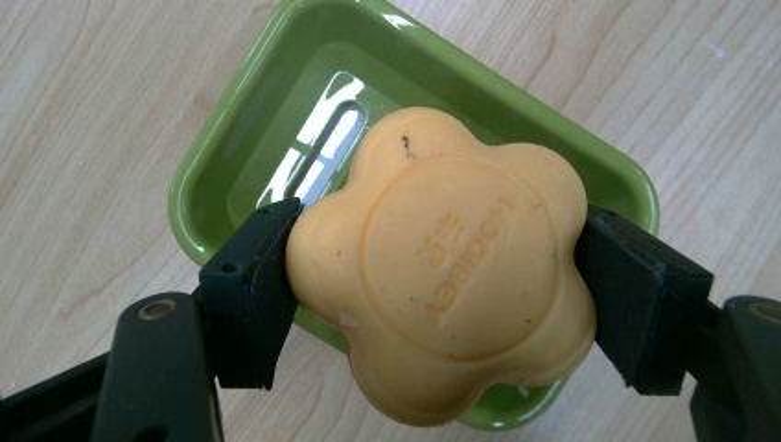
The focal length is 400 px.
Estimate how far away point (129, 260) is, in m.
0.15
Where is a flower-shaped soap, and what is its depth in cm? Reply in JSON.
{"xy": [431, 269], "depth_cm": 6.7}
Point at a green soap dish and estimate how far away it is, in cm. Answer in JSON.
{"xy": [345, 63], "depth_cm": 13.1}
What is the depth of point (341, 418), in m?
0.15
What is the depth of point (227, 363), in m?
0.07
